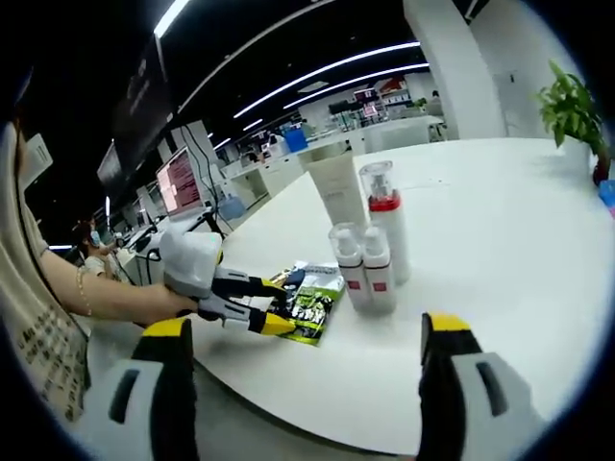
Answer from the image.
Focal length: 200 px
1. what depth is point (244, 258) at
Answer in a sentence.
The distance between the lens and point (244, 258) is 511 mm.
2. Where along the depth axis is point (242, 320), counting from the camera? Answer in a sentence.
The range from the camera to point (242, 320) is 221 mm.
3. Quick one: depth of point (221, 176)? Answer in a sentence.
Relative to the camera, point (221, 176) sits at a depth of 3716 mm.
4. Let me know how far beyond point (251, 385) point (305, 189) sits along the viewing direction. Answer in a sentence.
Subtracting the depth of point (251, 385) from that of point (305, 189) gives 657 mm.
